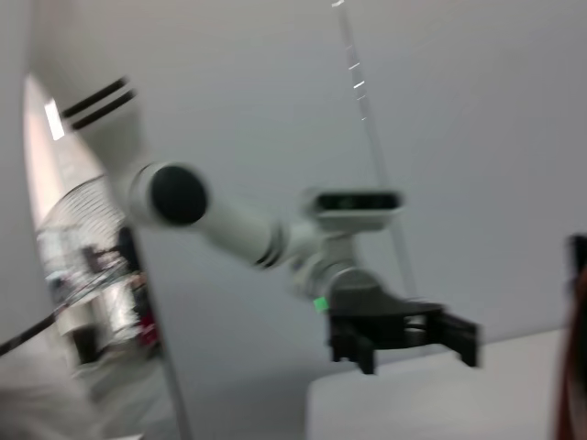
**Estimate how far from the lens the spot at pixel (215, 38) is. I need it in millimeters.**
805 mm

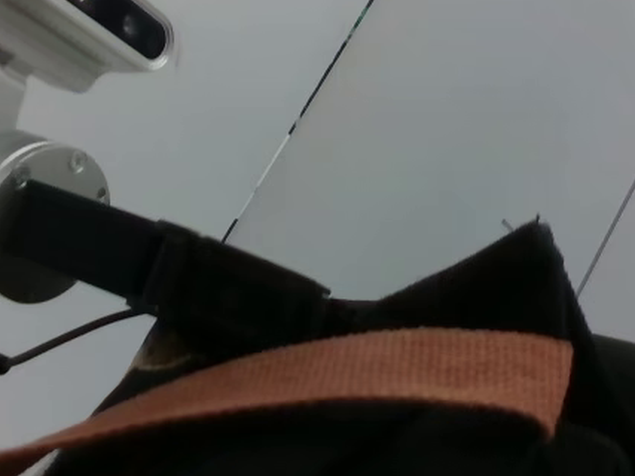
**Estimate how far from the lens the spot at pixel (116, 149) is. I need it in millimeters.**
788 mm

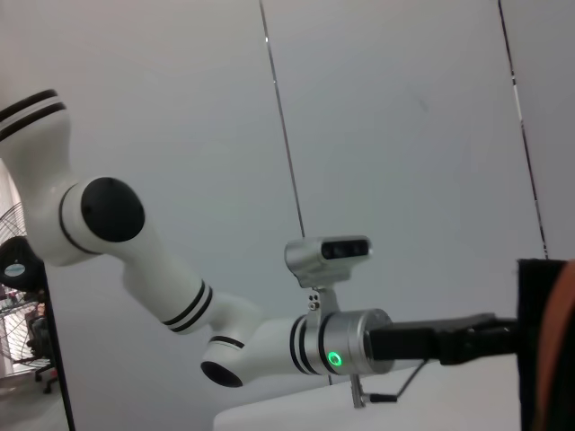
**Estimate how far from the lens the spot at pixel (133, 38) is. I need it in millimeters.**
804 mm

